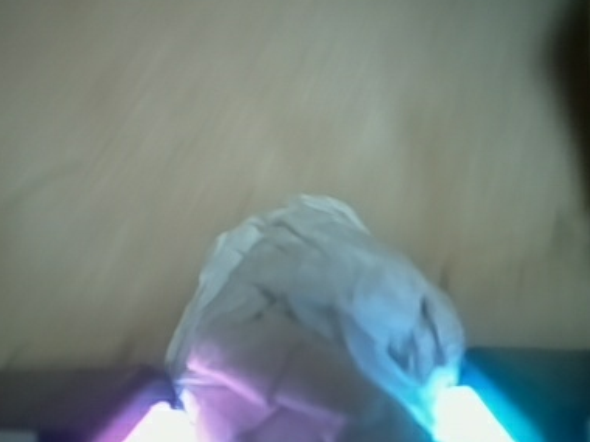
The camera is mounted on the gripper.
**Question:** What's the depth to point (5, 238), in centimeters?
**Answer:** 8 cm

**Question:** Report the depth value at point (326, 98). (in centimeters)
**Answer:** 8 cm

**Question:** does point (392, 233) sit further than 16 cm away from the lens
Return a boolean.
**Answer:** false

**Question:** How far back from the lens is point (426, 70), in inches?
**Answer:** 3 in

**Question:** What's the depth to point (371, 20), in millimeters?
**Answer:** 83 mm

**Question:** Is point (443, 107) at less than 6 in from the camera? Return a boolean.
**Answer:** true

